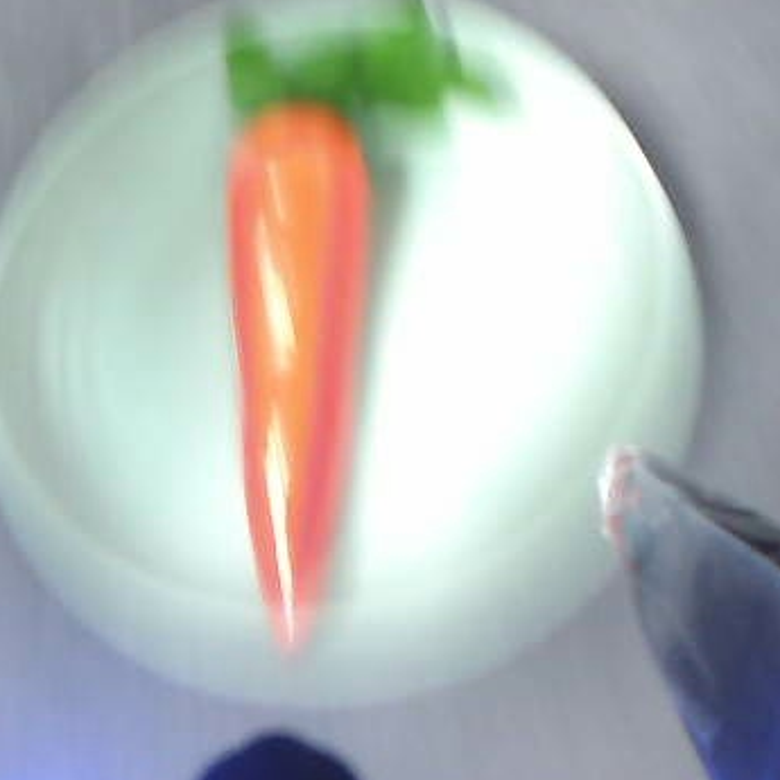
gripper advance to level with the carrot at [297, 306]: 5 in
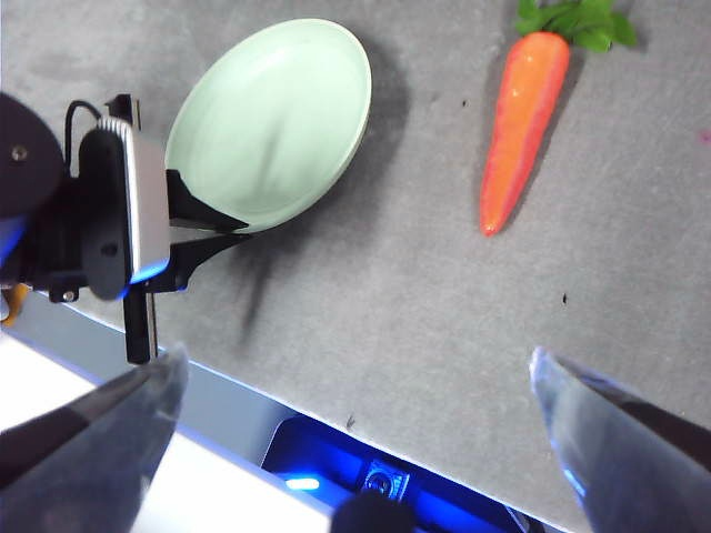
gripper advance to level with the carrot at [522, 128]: 9 in
